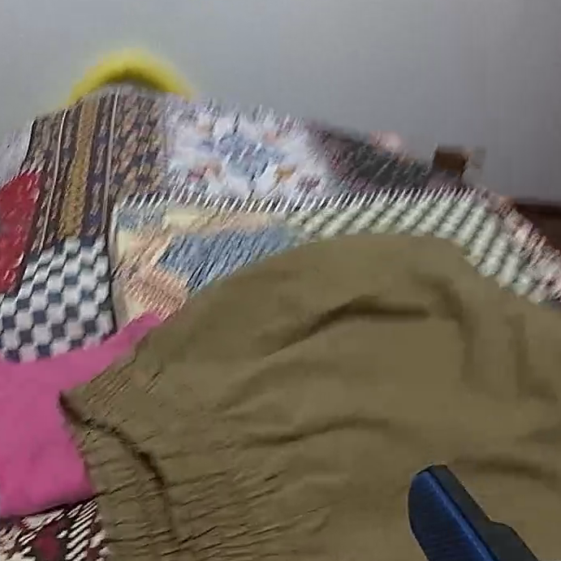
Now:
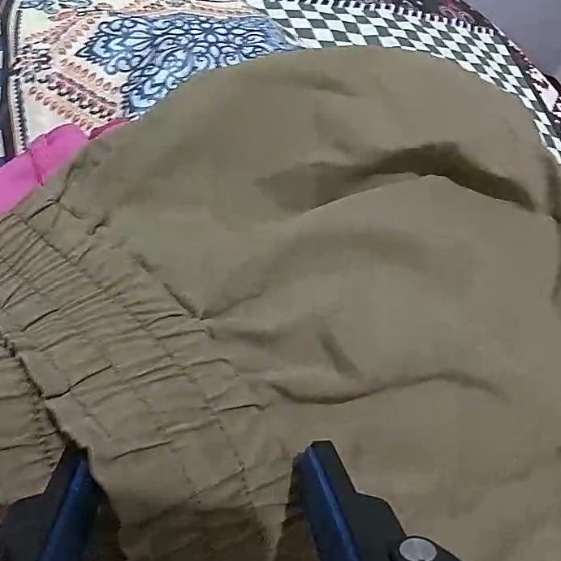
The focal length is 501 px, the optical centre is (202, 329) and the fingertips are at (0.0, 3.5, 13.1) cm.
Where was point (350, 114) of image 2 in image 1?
[302, 293]
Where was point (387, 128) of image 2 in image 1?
[327, 297]
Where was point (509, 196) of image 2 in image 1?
[417, 316]
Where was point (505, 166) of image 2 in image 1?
[406, 300]
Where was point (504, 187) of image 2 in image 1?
[409, 313]
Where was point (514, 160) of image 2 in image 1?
[415, 294]
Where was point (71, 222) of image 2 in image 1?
[141, 373]
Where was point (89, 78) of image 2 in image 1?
[164, 281]
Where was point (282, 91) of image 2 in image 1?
[261, 284]
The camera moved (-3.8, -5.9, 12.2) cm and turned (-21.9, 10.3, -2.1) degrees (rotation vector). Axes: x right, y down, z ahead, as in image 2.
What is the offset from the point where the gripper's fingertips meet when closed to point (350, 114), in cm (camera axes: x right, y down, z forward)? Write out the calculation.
Same point in image 1: (302, 293)
Lens distortion: too large to triangulate
Depth by eye ≈ 18.9 cm
Right of the camera ≈ 6.2 cm
Down from the camera ≈ -9.0 cm
Offset = (right, down, depth) − fingertips = (6.2, -9.0, 18.9) − (0.0, 3.5, 13.1) = (6.2, -12.5, 5.8) cm
Between the fingers? no
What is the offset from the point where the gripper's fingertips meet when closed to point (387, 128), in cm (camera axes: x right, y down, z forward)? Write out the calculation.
Same point in image 1: (327, 297)
Lens distortion: too large to triangulate
Depth by eye ≈ 18.7 cm
Right of the camera ≈ 7.7 cm
Down from the camera ≈ -8.4 cm
Offset = (right, down, depth) − fingertips = (7.7, -8.4, 18.7) − (0.0, 3.5, 13.1) = (7.7, -11.9, 5.6) cm
Between the fingers? no
